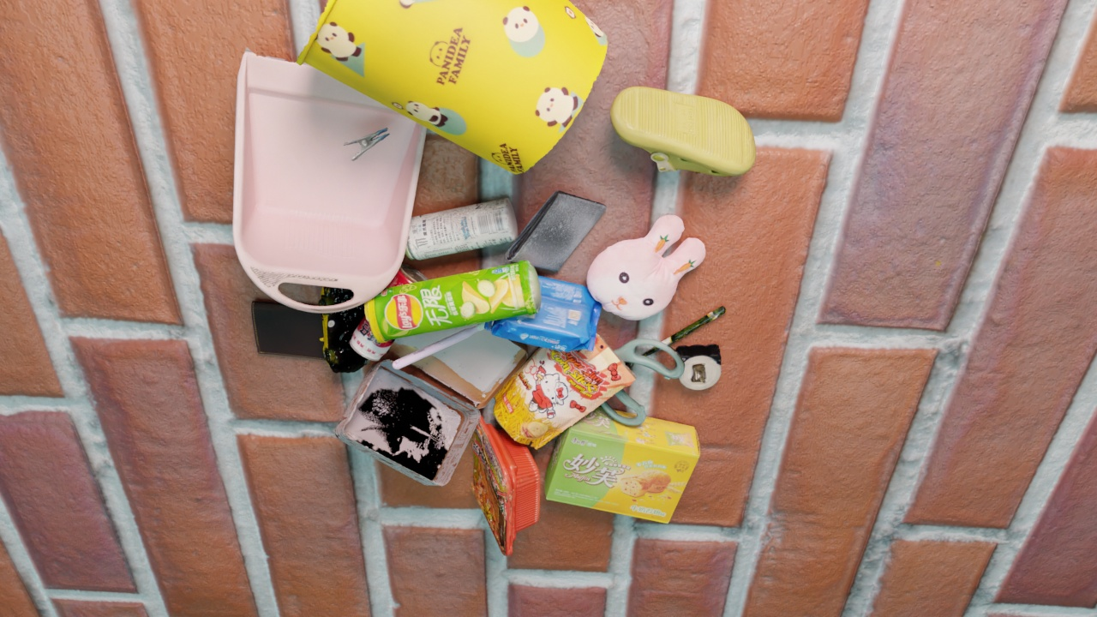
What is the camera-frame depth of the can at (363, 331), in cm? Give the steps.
Edge pixels: (421, 273), (359, 355)
Actual size across the line of sight ≈ 14.2 cm
Size in the image = √((421 - 359)² + (355 - 273)²) = 103 px
Focal length ≈ 790 px
Distance from the camera = focal length × actual size / size in the image = 790 × 14.2 / 103 = 108.9 cm
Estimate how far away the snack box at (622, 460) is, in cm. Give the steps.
Edge pixels: (554, 450), (691, 476)
Actual size across the line of sight ≈ 21.8 cm
Size in the image = √((691 - 554)² + (476 - 450)²) = 139 px
Distance from the camera = focal length × actual size / size in the image = 790 × 21.8 / 139 = 123.9 cm
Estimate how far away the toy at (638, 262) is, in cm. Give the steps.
Edge pixels: (595, 300), (682, 220)
Actual size across the line of sight ≈ 15.8 cm
Size in the image = √((682 - 595)² + (300 - 220)²) = 118 px
Distance from the camera = focal length × actual size / size in the image = 790 × 15.8 / 118 = 105.8 cm
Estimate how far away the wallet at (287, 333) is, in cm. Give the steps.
Edge pixels: (253, 329), (323, 329)
Actual size across the line of sight ≈ 10.2 cm
Size in the image = 323 - 253 = 70 px
Distance from the camera = focal length × actual size / size in the image = 790 × 10.2 / 70 = 115.1 cm
